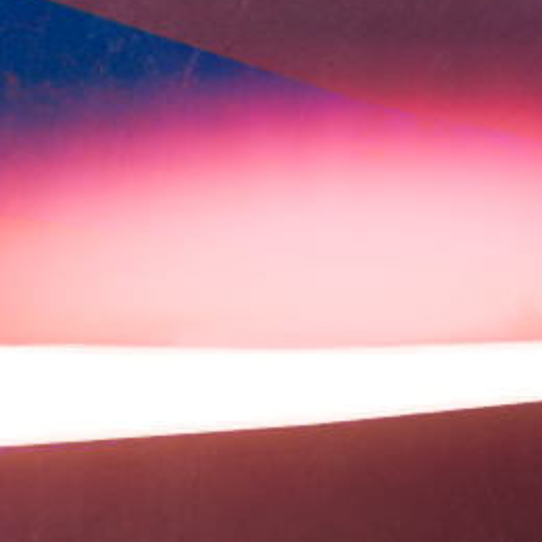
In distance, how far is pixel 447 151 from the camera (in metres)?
7.27

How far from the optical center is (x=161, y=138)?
18.9ft

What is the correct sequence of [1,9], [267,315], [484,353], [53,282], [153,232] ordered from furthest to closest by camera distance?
[484,353] > [267,315] > [153,232] > [53,282] > [1,9]

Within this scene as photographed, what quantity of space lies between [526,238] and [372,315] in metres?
2.60

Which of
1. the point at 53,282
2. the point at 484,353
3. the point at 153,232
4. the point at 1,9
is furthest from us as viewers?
the point at 484,353

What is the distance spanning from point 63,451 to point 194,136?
2800 millimetres

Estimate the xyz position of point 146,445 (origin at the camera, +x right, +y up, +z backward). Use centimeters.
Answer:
(-100, -145, -543)

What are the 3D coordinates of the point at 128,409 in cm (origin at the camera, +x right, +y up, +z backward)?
(-126, -127, -594)

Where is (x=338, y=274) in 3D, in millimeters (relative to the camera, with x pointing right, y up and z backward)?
(715, -68, -6876)

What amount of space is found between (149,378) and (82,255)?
1351mm

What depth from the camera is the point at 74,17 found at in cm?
507

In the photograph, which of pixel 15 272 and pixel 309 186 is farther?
pixel 309 186

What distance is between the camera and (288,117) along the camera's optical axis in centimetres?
625

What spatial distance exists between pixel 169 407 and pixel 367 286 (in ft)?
7.93

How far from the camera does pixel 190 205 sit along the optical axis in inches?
235

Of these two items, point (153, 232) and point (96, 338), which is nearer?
point (96, 338)

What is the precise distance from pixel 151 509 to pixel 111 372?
1.30m

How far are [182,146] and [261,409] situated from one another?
2.67 m

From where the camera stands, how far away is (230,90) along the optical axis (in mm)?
5870

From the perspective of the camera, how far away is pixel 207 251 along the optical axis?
19.9ft

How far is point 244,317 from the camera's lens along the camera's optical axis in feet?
20.3

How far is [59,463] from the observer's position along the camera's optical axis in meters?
5.01

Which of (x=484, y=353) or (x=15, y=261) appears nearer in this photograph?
(x=15, y=261)
